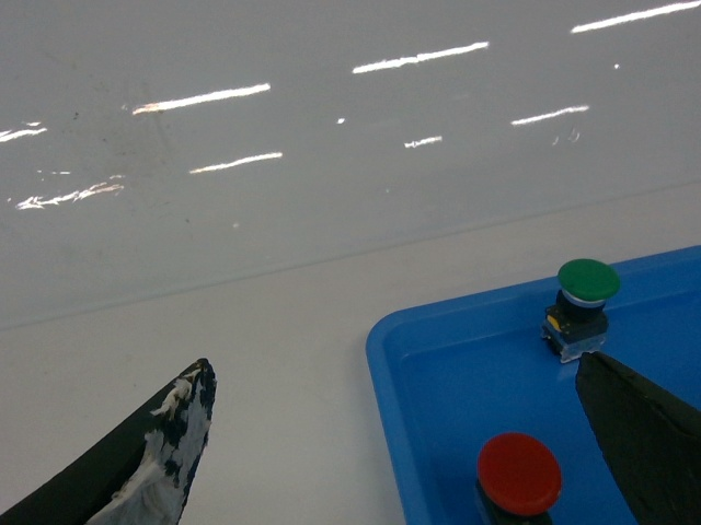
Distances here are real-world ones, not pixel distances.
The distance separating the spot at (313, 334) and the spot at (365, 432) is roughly 11 centimetres.
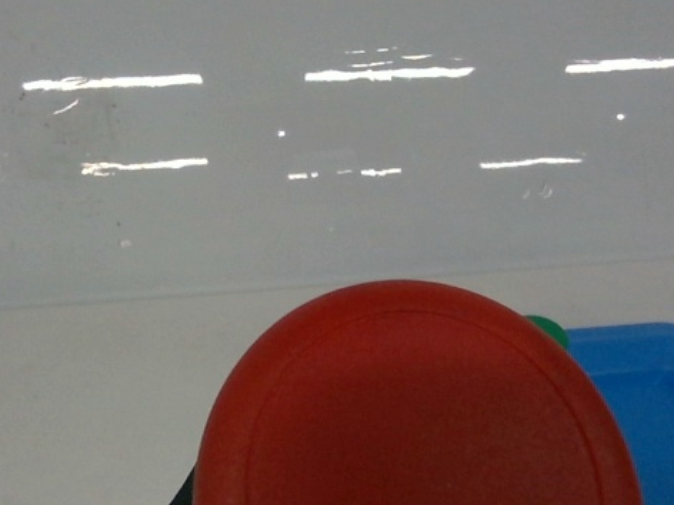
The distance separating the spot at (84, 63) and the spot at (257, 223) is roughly 21 centimetres.
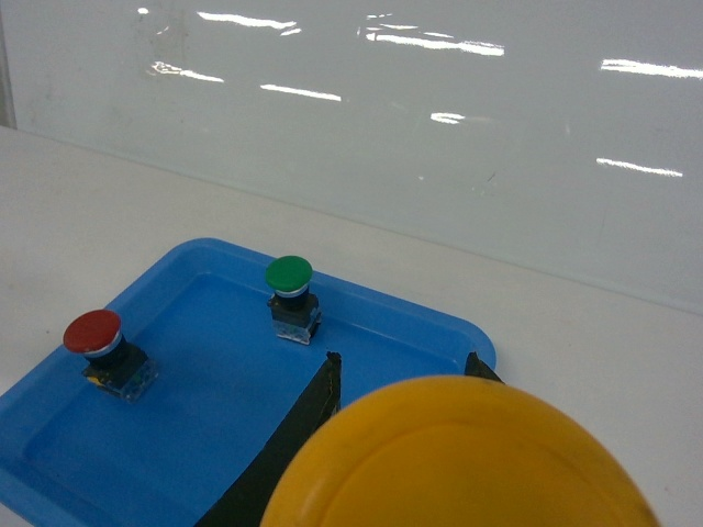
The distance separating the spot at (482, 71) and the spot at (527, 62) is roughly 4 centimetres.
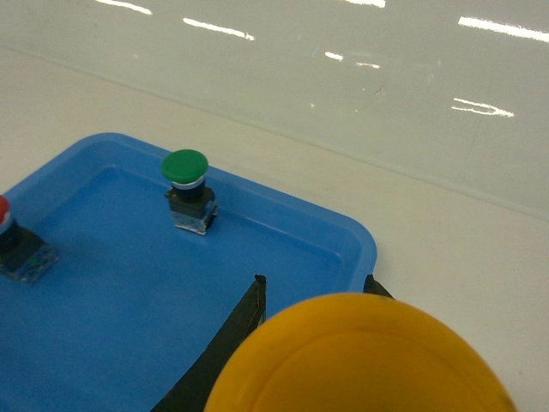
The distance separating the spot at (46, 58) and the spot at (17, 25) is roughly 7 centimetres.
